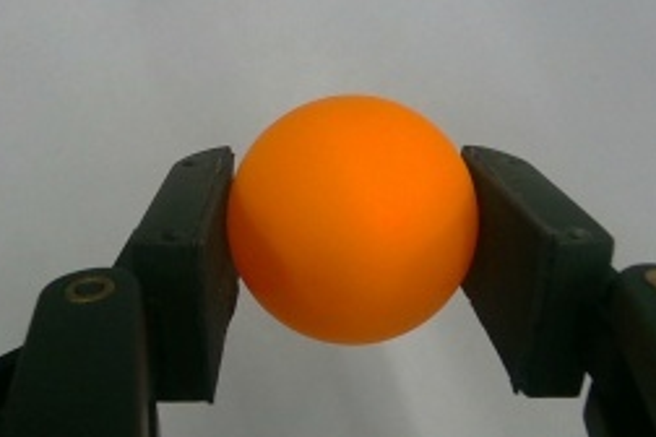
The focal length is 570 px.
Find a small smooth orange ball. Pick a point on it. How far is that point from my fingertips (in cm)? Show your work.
Where the fingertips would meet: at (351, 238), depth ~ 11.2 cm
Small smooth orange ball: at (350, 209), depth ~ 8.7 cm
Forward = object depth - fingertip depth = 8.7 - 11.2 = -2.5 cm
Right of the fingertips ~ -0.2 cm
Down from the fingertips ~ -0.6 cm
Total distance = sqrt(forward**2 + right**2 + down**2) = sqrt((-2.5)**2 + (-0.2)**2 + (-0.6)**2) = 2.6 cm
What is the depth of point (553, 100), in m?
0.19
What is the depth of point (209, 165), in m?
0.10
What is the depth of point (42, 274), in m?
0.18
